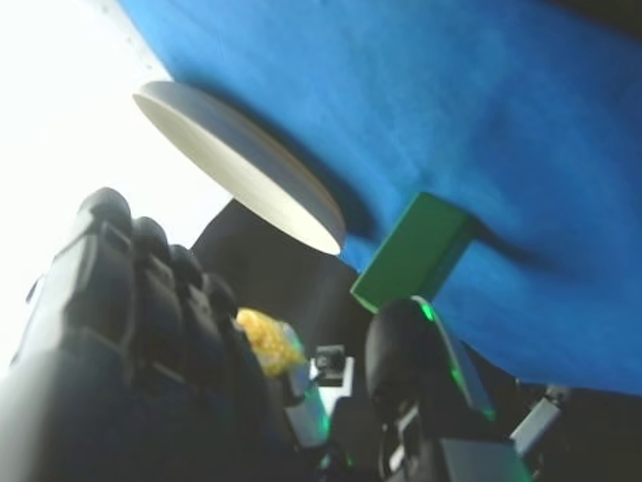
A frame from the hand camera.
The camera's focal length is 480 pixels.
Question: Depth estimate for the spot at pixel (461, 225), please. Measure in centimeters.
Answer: 17.7 centimeters

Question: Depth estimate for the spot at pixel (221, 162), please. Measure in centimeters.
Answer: 38.2 centimeters

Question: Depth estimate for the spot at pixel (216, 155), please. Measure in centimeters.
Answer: 37.5 centimeters

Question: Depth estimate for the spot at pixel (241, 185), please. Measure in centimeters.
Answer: 39.0 centimeters

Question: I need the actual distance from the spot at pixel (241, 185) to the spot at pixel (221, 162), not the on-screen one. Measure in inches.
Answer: 1.0 inches

